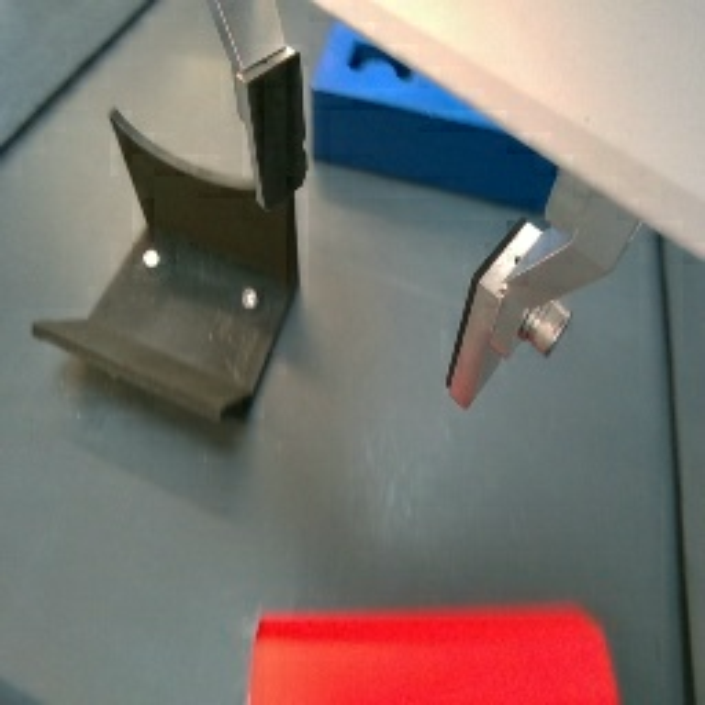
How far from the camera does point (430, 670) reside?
0.574 feet

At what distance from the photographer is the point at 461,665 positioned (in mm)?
176

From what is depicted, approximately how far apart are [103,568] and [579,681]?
0.228m

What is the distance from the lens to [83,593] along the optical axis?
0.216m

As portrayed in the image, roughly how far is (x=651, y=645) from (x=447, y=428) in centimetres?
12.8

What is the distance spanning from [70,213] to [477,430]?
0.321m

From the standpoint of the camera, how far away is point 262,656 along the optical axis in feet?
0.575

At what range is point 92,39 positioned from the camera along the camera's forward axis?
0.409 m

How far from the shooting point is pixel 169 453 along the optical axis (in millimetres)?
249

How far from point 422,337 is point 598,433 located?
0.117m

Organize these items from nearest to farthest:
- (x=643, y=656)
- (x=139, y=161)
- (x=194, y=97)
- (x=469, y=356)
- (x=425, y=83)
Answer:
(x=469, y=356) → (x=643, y=656) → (x=139, y=161) → (x=425, y=83) → (x=194, y=97)

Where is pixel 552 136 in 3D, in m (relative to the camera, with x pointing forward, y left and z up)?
(0.068, -0.033, 0.026)

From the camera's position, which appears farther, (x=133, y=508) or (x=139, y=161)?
(x=139, y=161)

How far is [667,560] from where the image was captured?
23.3 cm

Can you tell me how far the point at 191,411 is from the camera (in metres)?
0.261

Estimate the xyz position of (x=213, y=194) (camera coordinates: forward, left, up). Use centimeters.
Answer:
(26.9, 8.2, 7.5)

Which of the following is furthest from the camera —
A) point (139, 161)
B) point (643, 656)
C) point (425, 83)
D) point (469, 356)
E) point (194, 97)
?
point (194, 97)

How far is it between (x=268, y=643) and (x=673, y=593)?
211 millimetres

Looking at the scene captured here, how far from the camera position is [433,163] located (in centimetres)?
33.7

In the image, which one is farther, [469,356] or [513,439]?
[513,439]

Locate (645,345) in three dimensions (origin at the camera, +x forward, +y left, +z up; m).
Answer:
(0.292, -0.206, 0.003)

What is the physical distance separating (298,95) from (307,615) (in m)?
0.180

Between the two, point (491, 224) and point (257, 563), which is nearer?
point (257, 563)
